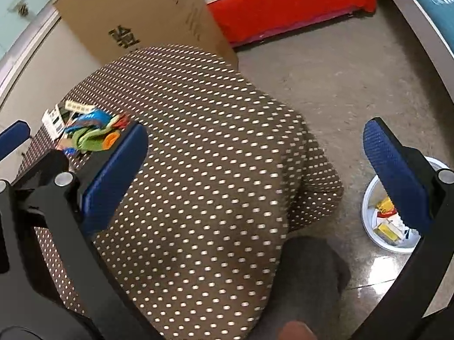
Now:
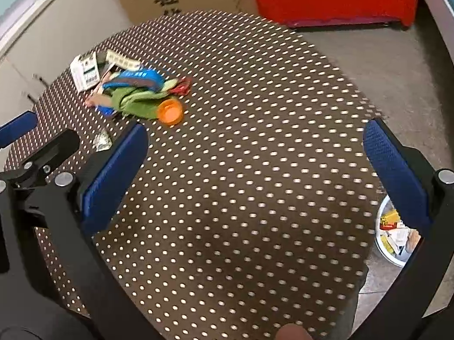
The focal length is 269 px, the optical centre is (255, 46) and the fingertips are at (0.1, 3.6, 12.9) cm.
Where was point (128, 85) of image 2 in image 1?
[82, 127]
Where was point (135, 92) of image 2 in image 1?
[87, 131]
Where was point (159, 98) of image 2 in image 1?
[105, 134]
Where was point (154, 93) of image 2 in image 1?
[101, 130]
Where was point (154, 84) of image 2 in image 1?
[99, 122]
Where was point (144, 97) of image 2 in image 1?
[94, 134]
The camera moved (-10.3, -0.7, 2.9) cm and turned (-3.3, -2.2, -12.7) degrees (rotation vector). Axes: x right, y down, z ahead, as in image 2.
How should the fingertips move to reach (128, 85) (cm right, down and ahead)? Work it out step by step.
In image 1: (82, 127)
Lens distortion: too large to triangulate
Depth ≈ 31.6 cm
Right of the camera ≈ -16.3 cm
Down from the camera ≈ 5.0 cm
Offset = (right, down, depth) − fingertips = (-16.3, 5.0, 31.6) − (0.1, 3.6, 12.9) = (-16.4, 1.4, 18.7) cm
Is that point where the fingertips would close? no
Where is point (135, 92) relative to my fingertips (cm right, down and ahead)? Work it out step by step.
In image 1: (87, 131)
Lens distortion: too large to triangulate
Depth ≈ 31.6 cm
Right of the camera ≈ -15.4 cm
Down from the camera ≈ 5.9 cm
Offset = (right, down, depth) − fingertips = (-15.4, 5.9, 31.6) − (0.1, 3.6, 12.9) = (-15.5, 2.3, 18.7) cm
Is that point where the fingertips would close? no
